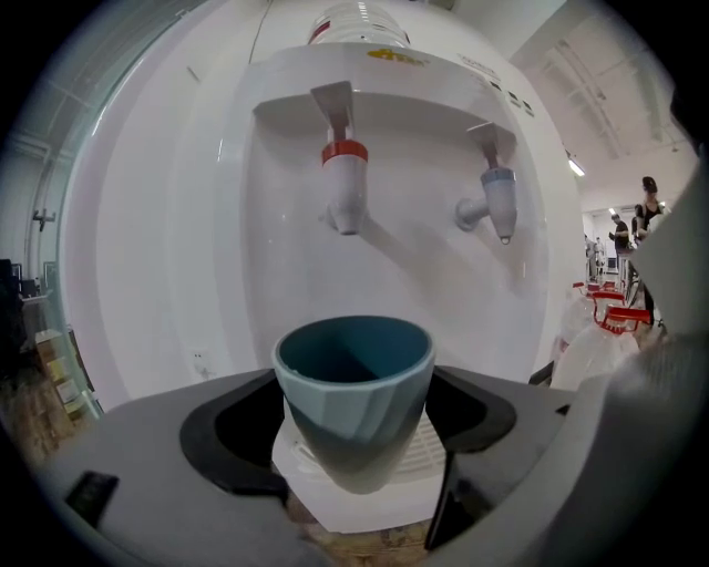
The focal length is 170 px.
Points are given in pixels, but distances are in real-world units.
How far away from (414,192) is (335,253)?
8.8 cm

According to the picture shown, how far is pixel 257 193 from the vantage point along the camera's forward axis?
0.367 ft

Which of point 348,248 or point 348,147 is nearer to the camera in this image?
point 348,147

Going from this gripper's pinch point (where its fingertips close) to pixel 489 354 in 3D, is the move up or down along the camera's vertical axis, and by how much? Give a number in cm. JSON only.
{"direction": "down", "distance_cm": 2.8}

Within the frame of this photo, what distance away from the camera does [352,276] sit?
13.3 cm

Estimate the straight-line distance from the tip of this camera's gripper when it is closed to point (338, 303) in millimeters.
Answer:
49

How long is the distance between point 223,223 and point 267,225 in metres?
0.043

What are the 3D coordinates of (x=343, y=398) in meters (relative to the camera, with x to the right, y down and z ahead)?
(-0.004, 0.040, 0.052)

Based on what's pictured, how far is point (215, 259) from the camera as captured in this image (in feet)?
0.395

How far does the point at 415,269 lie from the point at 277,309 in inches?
4.75

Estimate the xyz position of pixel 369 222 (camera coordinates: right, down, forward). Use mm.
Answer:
(11, -50, 130)

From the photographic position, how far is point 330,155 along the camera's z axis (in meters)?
0.073

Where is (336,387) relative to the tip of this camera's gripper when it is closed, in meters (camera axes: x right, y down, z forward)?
(-0.015, -0.017, -0.057)

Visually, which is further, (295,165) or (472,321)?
(472,321)

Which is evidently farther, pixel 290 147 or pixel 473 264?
pixel 473 264

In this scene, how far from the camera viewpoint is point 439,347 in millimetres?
146

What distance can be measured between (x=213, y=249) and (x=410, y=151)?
199 millimetres

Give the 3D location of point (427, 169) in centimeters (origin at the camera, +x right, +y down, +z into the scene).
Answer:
(6.5, -10.5, 12.9)

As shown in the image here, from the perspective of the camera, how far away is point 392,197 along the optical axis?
129 mm

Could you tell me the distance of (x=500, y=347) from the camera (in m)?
0.153

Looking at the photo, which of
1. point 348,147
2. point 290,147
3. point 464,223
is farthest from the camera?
point 464,223

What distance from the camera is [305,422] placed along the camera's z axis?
64mm

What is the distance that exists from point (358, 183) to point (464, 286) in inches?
5.21

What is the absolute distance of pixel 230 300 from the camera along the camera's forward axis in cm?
12.5

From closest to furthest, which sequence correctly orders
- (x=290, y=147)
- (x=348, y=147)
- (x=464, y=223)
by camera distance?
(x=348, y=147), (x=290, y=147), (x=464, y=223)

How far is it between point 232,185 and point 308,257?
0.097 m

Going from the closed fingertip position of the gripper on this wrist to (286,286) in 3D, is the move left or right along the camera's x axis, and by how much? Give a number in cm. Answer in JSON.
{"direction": "left", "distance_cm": 6.4}
